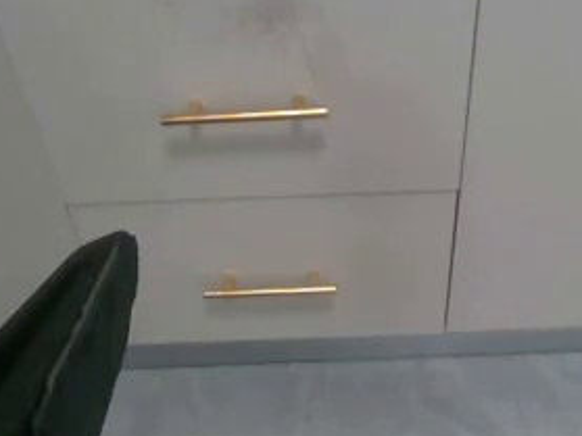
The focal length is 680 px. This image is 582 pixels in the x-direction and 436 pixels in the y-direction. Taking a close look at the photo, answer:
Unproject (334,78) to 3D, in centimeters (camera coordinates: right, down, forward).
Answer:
(4.2, -12.8, 64.1)

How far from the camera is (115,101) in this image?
2.174 feet

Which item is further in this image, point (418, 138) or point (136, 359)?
point (136, 359)

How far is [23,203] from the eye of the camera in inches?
29.41

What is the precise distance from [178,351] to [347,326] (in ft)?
0.76

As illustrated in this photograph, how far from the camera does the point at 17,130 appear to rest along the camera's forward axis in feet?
2.25

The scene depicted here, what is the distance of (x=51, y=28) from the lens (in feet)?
2.02

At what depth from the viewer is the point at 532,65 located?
24.81 inches

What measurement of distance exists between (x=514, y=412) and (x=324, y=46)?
0.50 metres

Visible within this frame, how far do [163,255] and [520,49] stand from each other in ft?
1.44

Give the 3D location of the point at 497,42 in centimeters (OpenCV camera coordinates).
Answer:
(18.7, -15.8, 61.5)

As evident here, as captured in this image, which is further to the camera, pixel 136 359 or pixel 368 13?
pixel 136 359

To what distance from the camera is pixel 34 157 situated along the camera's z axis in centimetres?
70.7

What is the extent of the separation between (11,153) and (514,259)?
22.01 inches

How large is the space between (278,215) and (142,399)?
1.132 ft

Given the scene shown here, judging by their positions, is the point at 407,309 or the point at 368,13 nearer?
the point at 368,13

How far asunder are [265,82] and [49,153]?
231 millimetres

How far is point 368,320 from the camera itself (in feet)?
2.85

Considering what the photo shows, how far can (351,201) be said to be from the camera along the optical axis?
28.92 inches

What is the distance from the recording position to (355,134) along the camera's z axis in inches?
26.82

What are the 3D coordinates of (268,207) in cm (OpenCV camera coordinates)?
(-2.3, -1.0, 74.3)
